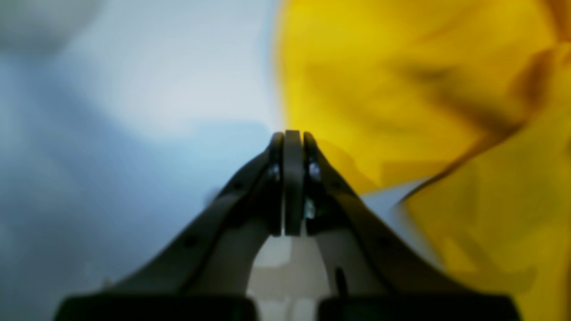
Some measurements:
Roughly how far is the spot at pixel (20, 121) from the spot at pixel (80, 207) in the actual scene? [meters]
0.06 m
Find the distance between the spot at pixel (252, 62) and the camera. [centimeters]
13 cm
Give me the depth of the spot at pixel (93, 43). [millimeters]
134 mm
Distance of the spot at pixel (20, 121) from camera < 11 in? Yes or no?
yes
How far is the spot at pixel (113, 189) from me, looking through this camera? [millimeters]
138 mm
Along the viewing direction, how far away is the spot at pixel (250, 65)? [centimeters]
13 cm
